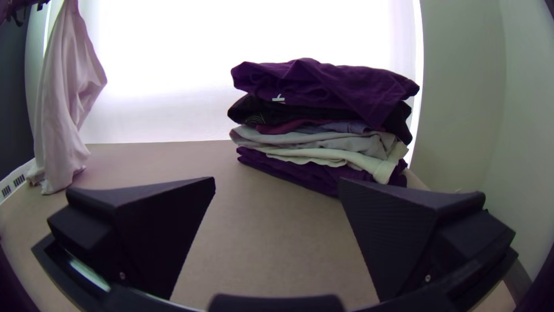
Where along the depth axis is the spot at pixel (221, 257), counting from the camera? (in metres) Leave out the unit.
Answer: 0.20
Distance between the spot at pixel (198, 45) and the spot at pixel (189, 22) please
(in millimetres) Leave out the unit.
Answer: 90
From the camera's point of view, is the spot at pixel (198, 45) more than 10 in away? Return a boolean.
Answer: True
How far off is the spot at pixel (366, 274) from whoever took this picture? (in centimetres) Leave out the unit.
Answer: 16
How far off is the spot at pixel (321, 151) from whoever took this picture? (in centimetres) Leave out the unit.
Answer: 29
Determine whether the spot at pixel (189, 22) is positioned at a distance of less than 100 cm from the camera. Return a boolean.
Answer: True
